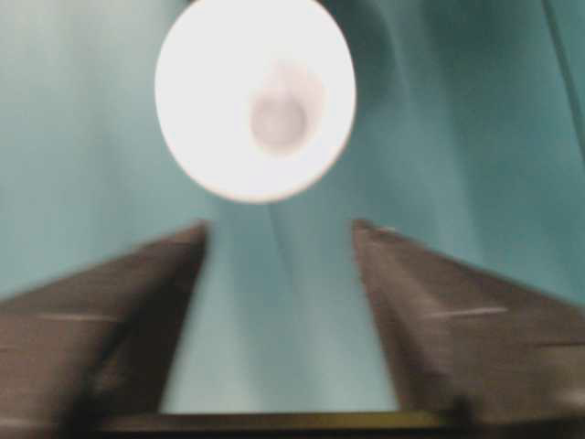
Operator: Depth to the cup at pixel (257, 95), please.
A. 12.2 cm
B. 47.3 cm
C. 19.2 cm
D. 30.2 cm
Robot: D
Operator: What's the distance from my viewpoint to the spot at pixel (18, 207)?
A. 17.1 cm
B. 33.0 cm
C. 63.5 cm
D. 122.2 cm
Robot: B
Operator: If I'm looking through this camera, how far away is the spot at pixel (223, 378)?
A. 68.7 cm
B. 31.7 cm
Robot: B
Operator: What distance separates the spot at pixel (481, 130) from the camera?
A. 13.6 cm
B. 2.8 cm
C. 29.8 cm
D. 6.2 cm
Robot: C
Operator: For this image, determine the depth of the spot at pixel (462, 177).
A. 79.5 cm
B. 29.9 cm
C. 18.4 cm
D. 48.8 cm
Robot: B
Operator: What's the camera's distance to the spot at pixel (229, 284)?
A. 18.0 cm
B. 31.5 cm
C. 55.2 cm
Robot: B
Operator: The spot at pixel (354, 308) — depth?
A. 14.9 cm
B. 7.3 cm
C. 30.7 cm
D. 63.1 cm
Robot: C
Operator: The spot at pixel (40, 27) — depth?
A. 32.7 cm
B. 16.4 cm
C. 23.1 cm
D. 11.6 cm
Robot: A
